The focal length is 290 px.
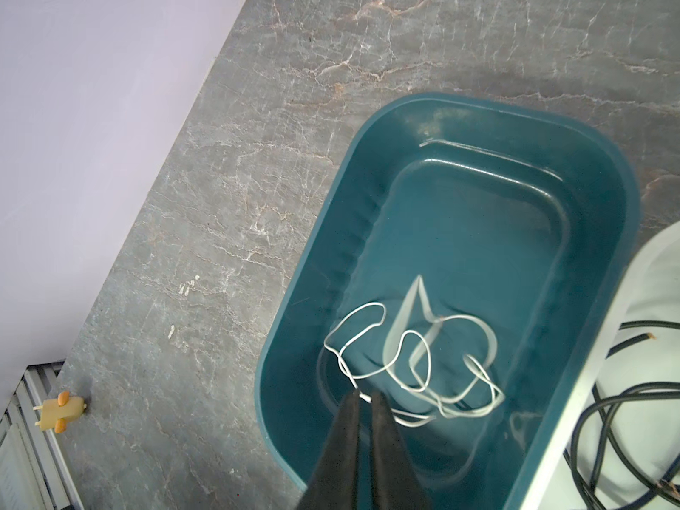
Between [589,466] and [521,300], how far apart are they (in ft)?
0.31

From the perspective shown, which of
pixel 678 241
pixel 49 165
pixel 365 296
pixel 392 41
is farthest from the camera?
pixel 49 165

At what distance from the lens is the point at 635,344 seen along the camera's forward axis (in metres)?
0.16

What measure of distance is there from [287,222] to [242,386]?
6.29 inches

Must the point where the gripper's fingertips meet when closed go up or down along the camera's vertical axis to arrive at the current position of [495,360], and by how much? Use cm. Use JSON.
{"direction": "down", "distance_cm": 2.1}

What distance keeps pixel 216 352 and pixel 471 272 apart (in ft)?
0.89

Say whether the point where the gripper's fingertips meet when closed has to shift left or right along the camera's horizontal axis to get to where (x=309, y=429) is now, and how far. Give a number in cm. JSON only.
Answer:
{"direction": "left", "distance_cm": 2.8}

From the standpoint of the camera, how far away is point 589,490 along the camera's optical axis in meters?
0.16

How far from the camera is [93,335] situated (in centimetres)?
43.5

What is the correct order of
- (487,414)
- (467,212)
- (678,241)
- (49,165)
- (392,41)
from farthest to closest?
1. (49,165)
2. (392,41)
3. (467,212)
4. (487,414)
5. (678,241)

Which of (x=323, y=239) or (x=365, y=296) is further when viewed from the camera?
(x=365, y=296)

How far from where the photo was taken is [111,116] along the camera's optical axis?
16.17 inches

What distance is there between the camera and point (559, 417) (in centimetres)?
12.5

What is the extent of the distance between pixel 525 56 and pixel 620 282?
186mm

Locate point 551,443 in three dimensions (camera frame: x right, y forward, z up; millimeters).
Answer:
(96, 125, -80)

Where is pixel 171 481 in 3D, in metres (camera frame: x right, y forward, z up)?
(-0.176, 0.325, -0.223)

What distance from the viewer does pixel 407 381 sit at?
0.22 m

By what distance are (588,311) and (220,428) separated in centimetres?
32.6

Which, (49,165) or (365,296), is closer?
(365,296)

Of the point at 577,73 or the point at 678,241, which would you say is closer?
the point at 678,241

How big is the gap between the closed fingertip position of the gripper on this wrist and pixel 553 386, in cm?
10.4

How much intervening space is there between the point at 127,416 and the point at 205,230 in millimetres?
231

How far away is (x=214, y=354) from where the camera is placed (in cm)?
32.1

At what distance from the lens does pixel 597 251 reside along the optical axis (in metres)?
0.14

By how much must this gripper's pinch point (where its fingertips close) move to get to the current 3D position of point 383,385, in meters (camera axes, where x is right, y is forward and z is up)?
(0.029, 0.131, -0.049)

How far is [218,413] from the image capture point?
0.31m

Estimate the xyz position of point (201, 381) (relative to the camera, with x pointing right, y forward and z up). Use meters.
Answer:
(-0.147, 0.325, -0.127)
